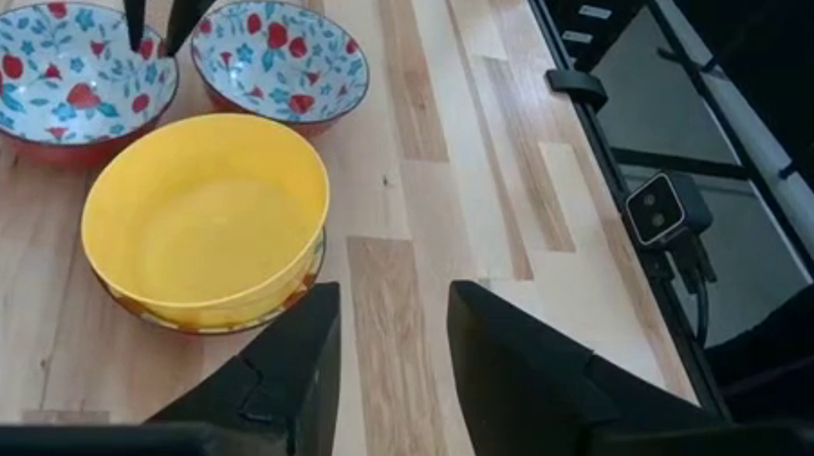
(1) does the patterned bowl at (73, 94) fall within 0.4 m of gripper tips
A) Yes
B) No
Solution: A
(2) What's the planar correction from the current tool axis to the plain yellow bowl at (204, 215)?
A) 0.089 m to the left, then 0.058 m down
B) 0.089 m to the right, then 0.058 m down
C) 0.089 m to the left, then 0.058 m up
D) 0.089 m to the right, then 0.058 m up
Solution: A
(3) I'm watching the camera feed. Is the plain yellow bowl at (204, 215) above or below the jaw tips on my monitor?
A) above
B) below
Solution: A
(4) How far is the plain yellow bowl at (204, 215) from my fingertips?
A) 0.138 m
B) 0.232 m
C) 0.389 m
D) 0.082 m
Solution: B
